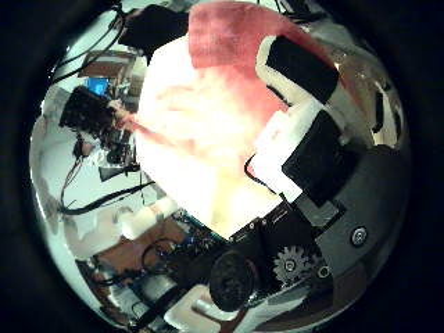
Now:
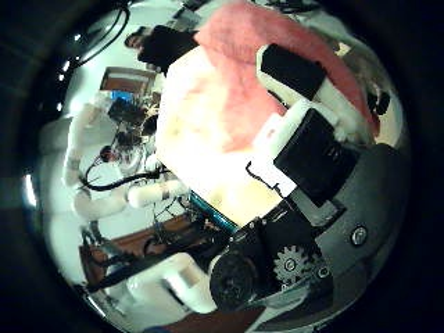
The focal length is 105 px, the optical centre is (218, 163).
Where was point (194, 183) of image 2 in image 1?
[192, 208]
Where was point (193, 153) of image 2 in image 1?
[189, 178]
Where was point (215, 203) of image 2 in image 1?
[218, 230]
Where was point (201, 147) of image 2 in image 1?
[202, 176]
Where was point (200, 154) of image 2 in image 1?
[199, 183]
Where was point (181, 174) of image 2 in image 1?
[172, 193]
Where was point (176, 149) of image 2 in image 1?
[165, 165]
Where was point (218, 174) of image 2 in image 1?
[223, 208]
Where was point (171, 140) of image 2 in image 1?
[156, 152]
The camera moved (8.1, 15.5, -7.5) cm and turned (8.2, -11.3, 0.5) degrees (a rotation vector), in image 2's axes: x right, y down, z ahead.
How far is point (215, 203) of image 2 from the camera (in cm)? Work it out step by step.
Same point in image 1: (218, 230)
Lens distortion: too large to triangulate
Estimated depth ≈ 39.6 cm
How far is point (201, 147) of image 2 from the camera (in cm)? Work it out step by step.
Same point in image 1: (202, 176)
Lens distortion: small
Corrected for the turn = (202, 176) rotated by (-8.2, 11.3, -0.5) degrees = (223, 192)
Shift in y = 192 − 147 = 45 px
Pixels from centre = 192 − 163 = 29 px
Depth = (focal length × move down − pixels from centre × move ahead) ÷ shift = (105 × 15.5 − 29 × (-7.5)) ÷ 45 = (1627.5 − (-217.5)) ÷ 45 = 1845 ÷ 45 = 41.0 cm
